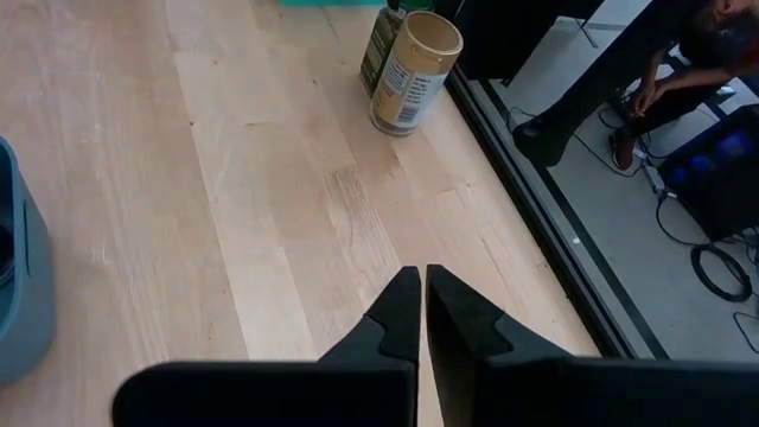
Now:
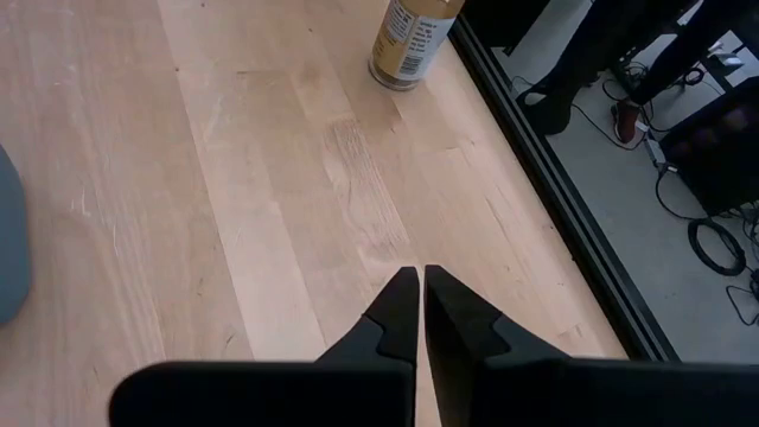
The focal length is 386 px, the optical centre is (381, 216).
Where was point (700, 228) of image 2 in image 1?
[703, 254]
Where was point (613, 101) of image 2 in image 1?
[610, 129]
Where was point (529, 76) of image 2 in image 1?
[526, 107]
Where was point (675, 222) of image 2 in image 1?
[677, 248]
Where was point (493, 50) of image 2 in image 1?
[491, 82]
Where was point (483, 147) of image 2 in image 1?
[478, 189]
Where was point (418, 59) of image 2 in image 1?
[414, 110]
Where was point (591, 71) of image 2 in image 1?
[586, 102]
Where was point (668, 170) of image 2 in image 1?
[667, 196]
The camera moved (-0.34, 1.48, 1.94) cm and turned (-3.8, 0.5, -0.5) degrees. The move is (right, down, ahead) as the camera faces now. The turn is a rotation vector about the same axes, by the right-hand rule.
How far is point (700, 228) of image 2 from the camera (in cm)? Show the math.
In image 1: (703, 254)
Lens distortion: small
Without the rotation = (703, 254) rotated by (3.8, -0.5, 0.5) degrees = (696, 231)
Disparity in x = 696 - 700 = -4 px, too small to triangulate
Depth ≈ 181.4 cm
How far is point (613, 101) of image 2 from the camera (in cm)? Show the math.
In image 1: (610, 129)
Lens distortion: small
Without the rotation = (610, 129) rotated by (3.8, -0.5, 0.5) degrees = (610, 104)
Disparity in x = 610 - 613 = -3 px, too small to triangulate
Depth ≈ 207.3 cm
